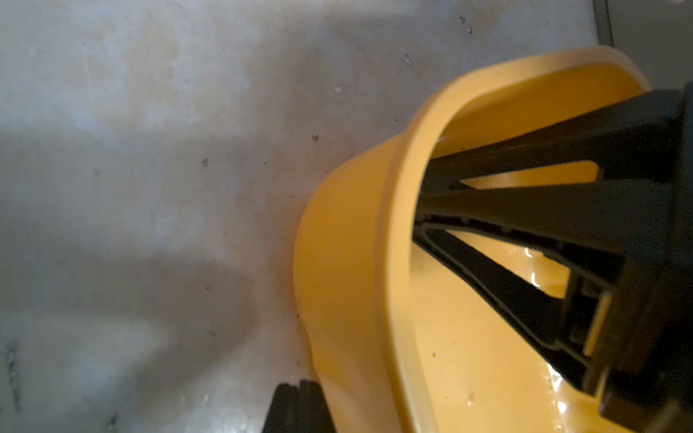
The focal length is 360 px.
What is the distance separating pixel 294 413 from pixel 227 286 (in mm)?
47

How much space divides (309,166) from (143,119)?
58 millimetres

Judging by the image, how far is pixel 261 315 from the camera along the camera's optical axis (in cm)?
12.1

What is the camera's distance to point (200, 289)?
110mm

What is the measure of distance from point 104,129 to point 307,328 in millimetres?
87

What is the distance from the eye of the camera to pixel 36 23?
0.09 metres

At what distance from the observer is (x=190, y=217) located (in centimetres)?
10.9

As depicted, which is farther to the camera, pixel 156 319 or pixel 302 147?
pixel 302 147

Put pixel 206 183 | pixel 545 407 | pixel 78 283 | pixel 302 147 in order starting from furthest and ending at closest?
pixel 545 407, pixel 302 147, pixel 206 183, pixel 78 283

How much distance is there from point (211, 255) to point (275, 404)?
4.9cm

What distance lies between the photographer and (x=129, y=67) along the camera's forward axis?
101mm

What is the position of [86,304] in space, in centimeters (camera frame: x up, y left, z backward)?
(-2.3, 7.1, -9.3)

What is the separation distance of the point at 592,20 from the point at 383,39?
0.724ft

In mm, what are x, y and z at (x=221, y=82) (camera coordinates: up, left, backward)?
(43, 44, -118)

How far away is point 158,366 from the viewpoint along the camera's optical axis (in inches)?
4.02

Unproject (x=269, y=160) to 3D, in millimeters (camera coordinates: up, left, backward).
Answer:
(19, 28, -126)

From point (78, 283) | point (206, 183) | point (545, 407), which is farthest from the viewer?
point (545, 407)

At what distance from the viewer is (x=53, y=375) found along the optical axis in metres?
0.09

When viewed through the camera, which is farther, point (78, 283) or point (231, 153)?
point (231, 153)

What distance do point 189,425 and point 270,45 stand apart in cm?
12.2

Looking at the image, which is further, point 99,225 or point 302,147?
point 302,147

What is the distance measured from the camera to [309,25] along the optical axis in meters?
0.14

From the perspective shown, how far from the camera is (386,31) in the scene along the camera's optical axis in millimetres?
164
